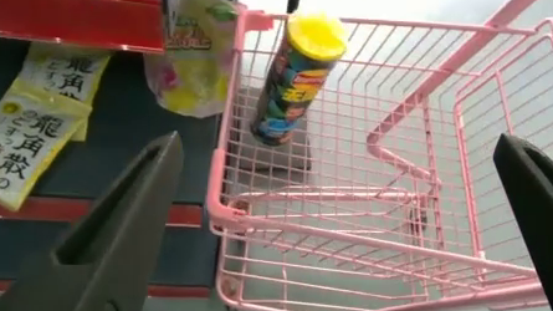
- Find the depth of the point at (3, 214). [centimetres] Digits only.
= 63.1
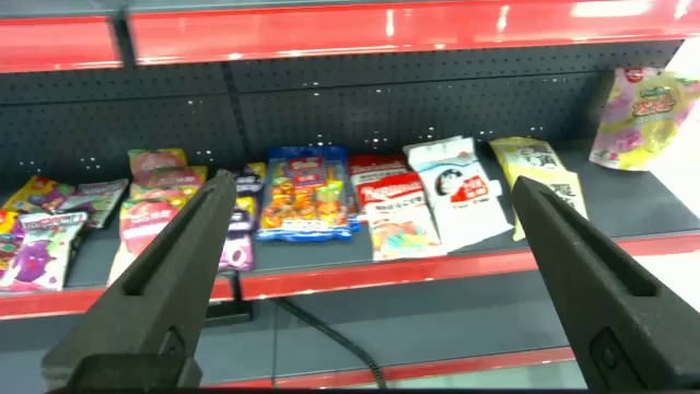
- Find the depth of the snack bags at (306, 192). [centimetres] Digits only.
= 66.7
